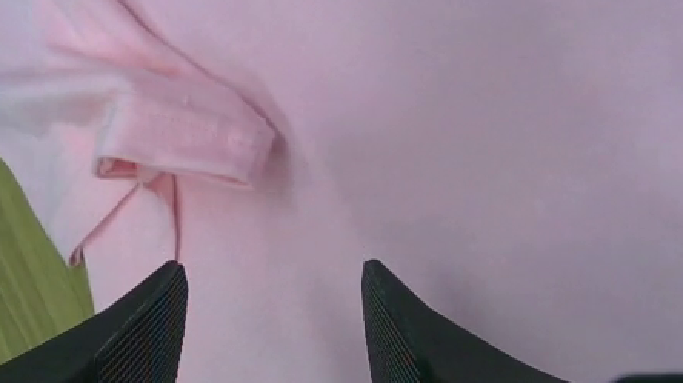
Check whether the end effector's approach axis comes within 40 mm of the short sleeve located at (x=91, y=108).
no
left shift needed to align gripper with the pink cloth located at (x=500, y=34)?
no
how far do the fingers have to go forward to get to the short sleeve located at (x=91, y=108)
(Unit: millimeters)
Approx. 114 mm.
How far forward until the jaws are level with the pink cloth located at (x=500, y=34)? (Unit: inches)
Roughly 3 in ahead of the tips.
